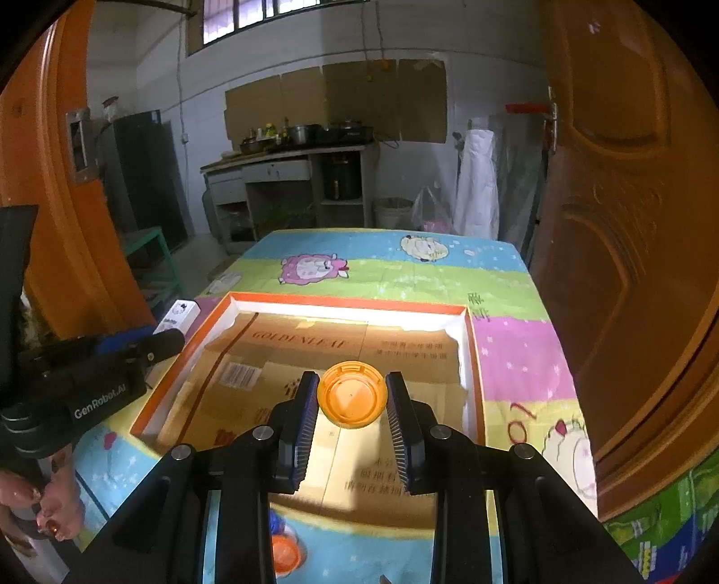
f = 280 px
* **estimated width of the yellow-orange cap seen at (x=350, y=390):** 3.0cm
